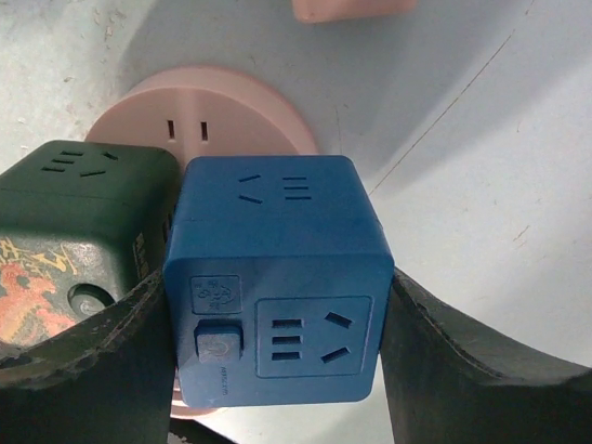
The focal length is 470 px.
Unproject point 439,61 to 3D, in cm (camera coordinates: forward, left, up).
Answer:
(17.8, -5.5, 6.1)

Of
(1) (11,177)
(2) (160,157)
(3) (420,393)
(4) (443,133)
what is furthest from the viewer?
(4) (443,133)

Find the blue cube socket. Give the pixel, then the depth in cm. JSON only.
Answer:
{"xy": [279, 261], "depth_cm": 11.4}

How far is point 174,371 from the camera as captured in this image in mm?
131

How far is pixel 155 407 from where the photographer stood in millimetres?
112

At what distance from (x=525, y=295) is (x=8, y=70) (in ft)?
0.854

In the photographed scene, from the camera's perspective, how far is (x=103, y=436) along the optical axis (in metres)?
0.082

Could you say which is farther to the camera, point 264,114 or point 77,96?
point 77,96

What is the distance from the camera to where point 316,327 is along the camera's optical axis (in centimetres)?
12.6

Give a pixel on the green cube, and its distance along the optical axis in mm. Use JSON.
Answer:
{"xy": [63, 238], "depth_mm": 129}

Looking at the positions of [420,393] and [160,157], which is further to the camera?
[160,157]

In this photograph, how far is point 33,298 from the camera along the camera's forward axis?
14.2 cm

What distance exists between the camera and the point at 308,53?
7.10 inches

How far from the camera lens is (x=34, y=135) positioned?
210 mm

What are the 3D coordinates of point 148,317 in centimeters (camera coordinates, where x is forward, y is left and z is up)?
(10.6, 3.4, -2.2)

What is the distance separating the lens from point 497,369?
0.068 m

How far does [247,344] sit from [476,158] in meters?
0.128

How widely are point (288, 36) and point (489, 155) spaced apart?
3.78 inches

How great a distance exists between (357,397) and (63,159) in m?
0.123
